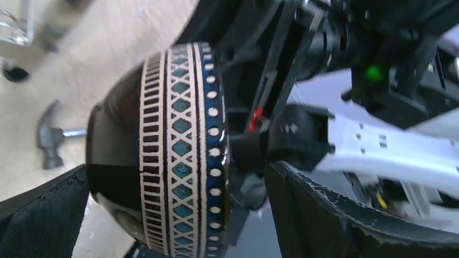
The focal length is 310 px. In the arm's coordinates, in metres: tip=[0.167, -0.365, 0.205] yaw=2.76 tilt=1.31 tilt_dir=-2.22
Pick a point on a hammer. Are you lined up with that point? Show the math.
Hammer: pixel (52, 135)
Going straight down, the gripper lands at: (41, 199)
Gap right in the image ≈ -0.005 m (measured parallel to the ground, though from here the point appears right of the landing spot)
Gap up in the image ≈ 0.056 m
Image right, in the arm's axes = (cos(yaw), sin(yaw)) = (cos(2.76), sin(2.76)) = (-0.928, 0.372)
Image up, in the arm's axes = (-sin(yaw), cos(yaw)) = (-0.372, -0.928)
Move = gap right × image right + gap up × image up = -0.005 × (-0.928, 0.372) + 0.056 × (-0.372, -0.928) = (-0.016, -0.054) m
Target = tip + move = (0.167, -0.365) + (-0.016, -0.054) = (0.151, -0.419) m
Distance to move = √((-0.016)² + (-0.054)²) = 0.056 m
Lined up (within 0.02 m)? 0.056 ≥ 0.02, so no
